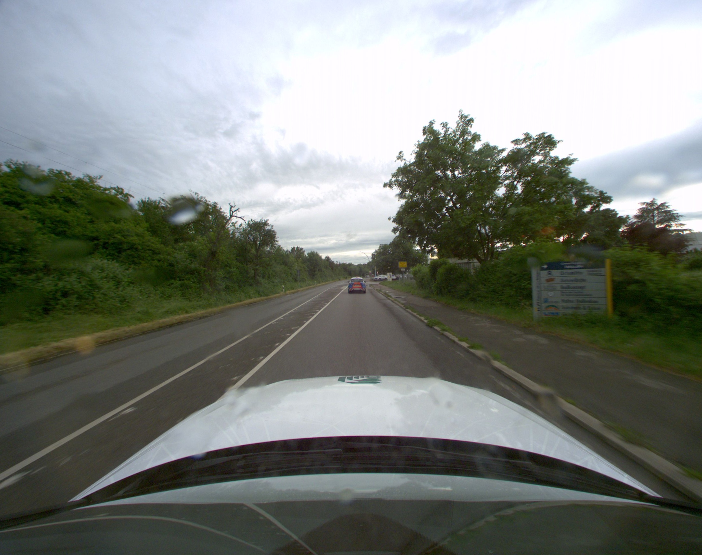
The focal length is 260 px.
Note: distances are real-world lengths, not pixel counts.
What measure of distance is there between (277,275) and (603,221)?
43.6 metres

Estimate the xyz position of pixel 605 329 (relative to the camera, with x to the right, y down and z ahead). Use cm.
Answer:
(542, 114, 570)

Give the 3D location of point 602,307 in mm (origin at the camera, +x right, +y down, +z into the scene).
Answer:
(5897, 739, 6287)

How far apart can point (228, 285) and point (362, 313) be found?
16803 millimetres

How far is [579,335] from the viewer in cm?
554

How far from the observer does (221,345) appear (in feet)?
20.6

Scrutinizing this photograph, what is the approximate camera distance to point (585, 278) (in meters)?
6.44

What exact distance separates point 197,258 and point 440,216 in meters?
17.5

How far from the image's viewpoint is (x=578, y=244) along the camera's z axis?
3200 cm

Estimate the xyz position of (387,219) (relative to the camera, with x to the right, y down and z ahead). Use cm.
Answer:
(187, -324, 1532)

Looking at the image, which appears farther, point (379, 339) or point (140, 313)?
point (140, 313)

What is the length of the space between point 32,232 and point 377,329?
1283 cm

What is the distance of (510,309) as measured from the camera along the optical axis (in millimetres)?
9126

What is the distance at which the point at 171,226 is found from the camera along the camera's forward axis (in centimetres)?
2280

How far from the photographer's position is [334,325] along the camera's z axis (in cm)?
862

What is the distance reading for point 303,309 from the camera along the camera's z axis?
42.8ft

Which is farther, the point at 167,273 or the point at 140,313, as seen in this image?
the point at 167,273

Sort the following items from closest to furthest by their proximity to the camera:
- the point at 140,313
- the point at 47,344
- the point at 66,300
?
the point at 47,344 < the point at 66,300 < the point at 140,313

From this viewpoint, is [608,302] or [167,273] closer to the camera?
[608,302]

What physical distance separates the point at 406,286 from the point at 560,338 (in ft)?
72.3

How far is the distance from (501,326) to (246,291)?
21.9m

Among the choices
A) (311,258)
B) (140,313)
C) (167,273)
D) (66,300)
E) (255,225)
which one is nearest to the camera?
(66,300)

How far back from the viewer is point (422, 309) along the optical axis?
452 inches
